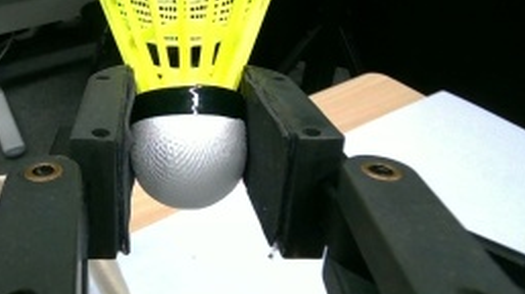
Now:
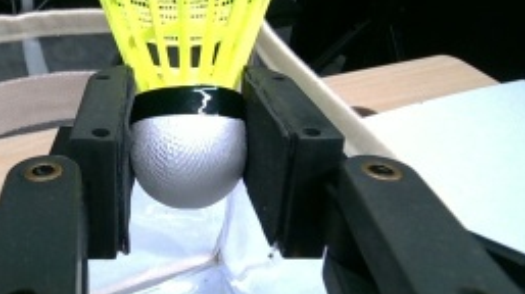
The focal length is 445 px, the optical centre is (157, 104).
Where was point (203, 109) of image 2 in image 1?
moved
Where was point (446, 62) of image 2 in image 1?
[374, 80]
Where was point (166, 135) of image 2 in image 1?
moved
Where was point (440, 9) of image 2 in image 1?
[382, 8]
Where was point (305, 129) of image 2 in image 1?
on the gripper
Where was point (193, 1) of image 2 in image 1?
moved
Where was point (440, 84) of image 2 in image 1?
[367, 106]
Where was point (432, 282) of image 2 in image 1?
on the gripper
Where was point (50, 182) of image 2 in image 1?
on the gripper
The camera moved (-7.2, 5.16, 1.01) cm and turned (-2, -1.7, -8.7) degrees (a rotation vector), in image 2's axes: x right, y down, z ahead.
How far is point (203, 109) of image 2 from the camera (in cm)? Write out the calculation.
In image 1: it moved, so can't triangulate
Depth by eye ≈ 9.2 cm
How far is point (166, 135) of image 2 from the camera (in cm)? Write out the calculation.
In image 1: it moved, so can't triangulate
Depth by eye ≈ 9.1 cm
